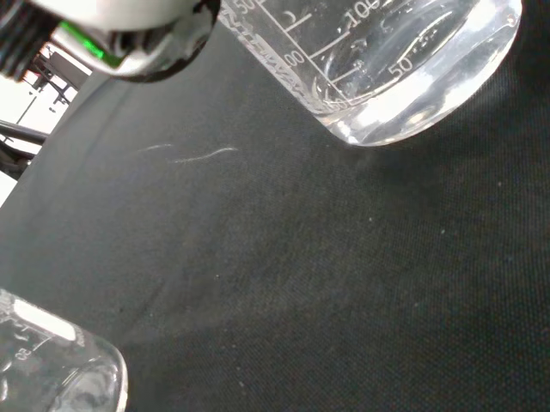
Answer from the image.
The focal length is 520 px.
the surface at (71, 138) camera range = 56.0 centimeters.
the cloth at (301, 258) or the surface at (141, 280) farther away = The surface at (141, 280).
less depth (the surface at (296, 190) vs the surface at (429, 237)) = The surface at (429, 237).
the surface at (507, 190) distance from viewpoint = 11.3 centimeters.
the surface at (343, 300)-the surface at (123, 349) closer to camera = The surface at (343, 300).
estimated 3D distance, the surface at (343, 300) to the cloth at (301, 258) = 2.5 centimeters.
